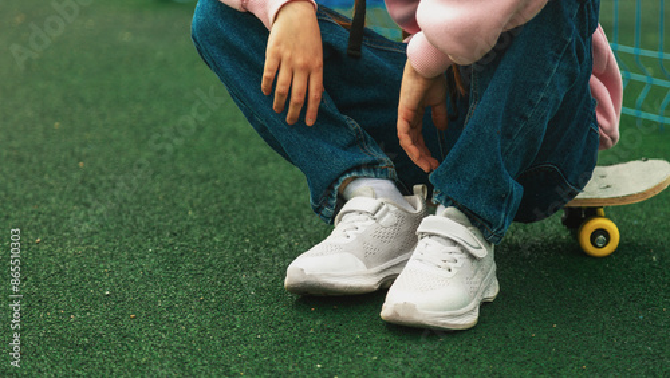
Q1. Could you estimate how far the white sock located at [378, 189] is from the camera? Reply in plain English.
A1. The camera sees the white sock located at [378, 189] at a depth of 1.46 m.

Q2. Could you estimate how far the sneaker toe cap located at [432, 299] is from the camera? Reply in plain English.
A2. The camera sees the sneaker toe cap located at [432, 299] at a depth of 1.32 m.

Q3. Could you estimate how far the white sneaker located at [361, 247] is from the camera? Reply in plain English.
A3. The camera sees the white sneaker located at [361, 247] at a depth of 1.42 m.

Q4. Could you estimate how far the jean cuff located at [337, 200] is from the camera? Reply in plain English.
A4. The camera sees the jean cuff located at [337, 200] at a depth of 1.49 m.

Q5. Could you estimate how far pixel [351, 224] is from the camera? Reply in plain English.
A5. The camera sees pixel [351, 224] at a depth of 1.44 m.

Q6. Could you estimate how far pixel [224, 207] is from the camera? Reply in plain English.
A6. The camera sees pixel [224, 207] at a depth of 1.76 m.

